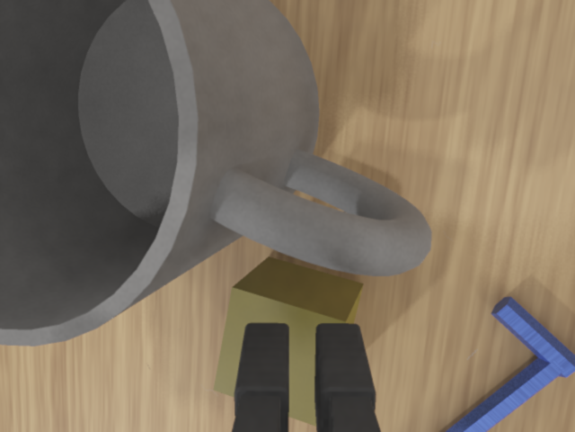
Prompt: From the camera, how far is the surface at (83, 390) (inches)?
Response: 7.6

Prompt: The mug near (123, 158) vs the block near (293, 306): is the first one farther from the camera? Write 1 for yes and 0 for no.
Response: 1

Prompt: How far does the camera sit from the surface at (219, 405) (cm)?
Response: 17.7

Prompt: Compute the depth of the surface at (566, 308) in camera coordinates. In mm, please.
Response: 142

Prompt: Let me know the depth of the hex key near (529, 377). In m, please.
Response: 0.142

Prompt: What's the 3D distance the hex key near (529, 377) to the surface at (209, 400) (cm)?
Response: 9.8

